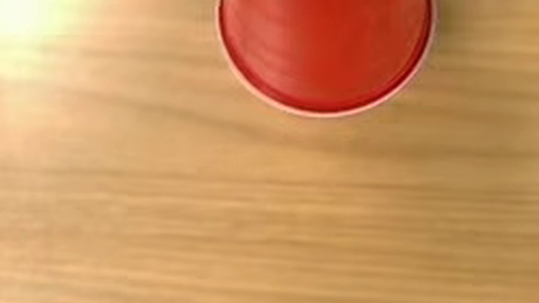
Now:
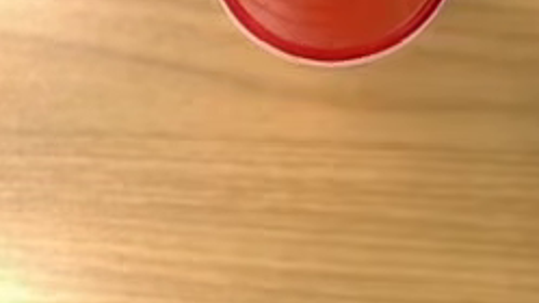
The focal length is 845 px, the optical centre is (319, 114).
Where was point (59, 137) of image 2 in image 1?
[83, 175]
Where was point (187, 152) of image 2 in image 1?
[195, 190]
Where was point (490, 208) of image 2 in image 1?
[461, 241]
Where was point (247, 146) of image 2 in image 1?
[249, 185]
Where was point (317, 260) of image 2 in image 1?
[308, 286]
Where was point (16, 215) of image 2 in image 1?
[41, 244]
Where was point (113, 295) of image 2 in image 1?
out of view
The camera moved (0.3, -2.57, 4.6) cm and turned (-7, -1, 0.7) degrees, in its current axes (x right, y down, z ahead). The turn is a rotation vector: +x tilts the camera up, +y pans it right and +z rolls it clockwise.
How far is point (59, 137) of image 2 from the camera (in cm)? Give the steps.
Match in image 1: (83, 175)
Lens distortion: small
Corrected for the turn = (83, 175) rotated by (7, 1, -0.7) degrees = (99, 74)
Disparity in y = 74 - 137 = -63 px
Pixels from centre = 74 - 114 = -40 px
Depth = (focal length · move down - pixels from centre · move ahead) / disparity = (845 · (-2.57) - (-40) · 4.6) / (-63) = (-2171.65 - (-184)) / (-63) = -1987.65 / (-63) = 31.6 cm
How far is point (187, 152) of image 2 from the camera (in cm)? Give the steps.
Match in image 1: (195, 190)
Lens distortion: small
Corrected for the turn = (195, 190) rotated by (7, 1, -0.7) degrees = (211, 88)
Disparity in y = 88 - 152 = -64 px
Pixels from centre = 88 - 114 = -26 px
Depth = (focal length · move down - pixels from centre · move ahead) / disparity = (845 · (-2.57) - (-26) · 4.6) / (-64) = (-2171.65 - (-119.6)) / (-64) = -2052.05 / (-64) = 32.1 cm
